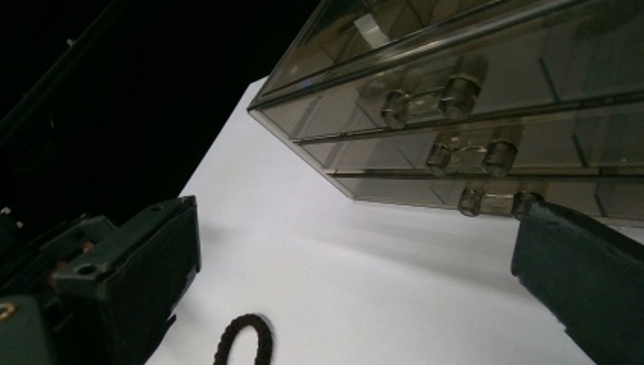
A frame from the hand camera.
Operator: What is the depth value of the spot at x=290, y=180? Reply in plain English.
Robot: That's 34.0 cm.
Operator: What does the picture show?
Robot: A robot gripper's two dark fingers are over a white surface with a see-through set of drawers and a dark braided cord on it.
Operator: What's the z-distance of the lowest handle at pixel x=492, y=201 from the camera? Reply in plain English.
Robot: Close to 15.5 cm.
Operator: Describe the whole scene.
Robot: A tinted, transparent drawer unit with clear handles stands on a white surface, at the upper right of the view. Part of a dark braided cord shows at the bottom, between two dark gripper fingers. The background at the upper left is almost black.
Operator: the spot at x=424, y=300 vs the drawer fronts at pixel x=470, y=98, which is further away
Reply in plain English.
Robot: It would be the spot at x=424, y=300.
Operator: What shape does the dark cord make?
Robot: A curved loop
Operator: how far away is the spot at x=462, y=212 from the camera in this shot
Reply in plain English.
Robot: Depth: 15.9 cm.
